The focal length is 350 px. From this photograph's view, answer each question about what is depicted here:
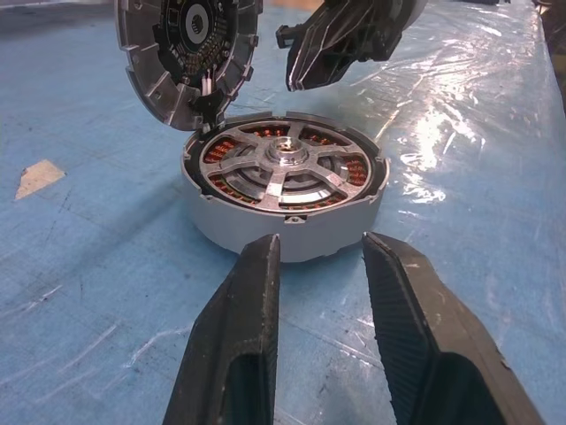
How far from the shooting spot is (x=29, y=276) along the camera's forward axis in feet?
0.467

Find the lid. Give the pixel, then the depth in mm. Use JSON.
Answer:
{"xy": [187, 55], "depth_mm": 156}

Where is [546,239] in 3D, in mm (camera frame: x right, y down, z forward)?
(137, 12, 181)

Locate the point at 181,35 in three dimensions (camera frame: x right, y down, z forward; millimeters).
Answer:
(-43, -77, 149)

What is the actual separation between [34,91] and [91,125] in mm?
90

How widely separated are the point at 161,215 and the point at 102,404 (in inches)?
3.54

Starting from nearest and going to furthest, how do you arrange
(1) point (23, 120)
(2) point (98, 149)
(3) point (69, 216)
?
(3) point (69, 216)
(2) point (98, 149)
(1) point (23, 120)

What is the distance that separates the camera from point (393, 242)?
0.280 ft

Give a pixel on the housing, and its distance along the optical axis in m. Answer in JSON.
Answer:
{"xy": [285, 202], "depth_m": 0.145}

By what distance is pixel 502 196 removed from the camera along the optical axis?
0.210m

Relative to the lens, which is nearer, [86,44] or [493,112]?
[493,112]

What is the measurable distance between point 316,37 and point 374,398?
18.0cm

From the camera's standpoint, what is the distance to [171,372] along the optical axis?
0.381 ft

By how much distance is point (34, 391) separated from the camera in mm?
109

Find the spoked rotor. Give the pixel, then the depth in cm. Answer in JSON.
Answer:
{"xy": [281, 169], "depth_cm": 15.6}

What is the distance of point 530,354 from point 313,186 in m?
0.105

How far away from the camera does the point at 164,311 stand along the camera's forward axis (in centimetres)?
13.4

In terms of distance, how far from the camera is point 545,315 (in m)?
0.144

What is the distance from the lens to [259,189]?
0.494ft

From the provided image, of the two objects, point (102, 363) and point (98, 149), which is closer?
point (102, 363)
